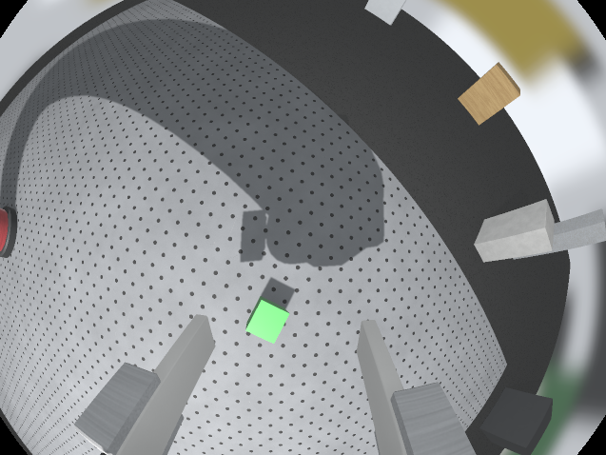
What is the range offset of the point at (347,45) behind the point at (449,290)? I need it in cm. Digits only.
125.2
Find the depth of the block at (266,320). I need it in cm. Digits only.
18.4
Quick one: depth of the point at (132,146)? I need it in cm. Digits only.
22.0
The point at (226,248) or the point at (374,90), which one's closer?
point at (226,248)
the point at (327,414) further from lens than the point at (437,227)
no
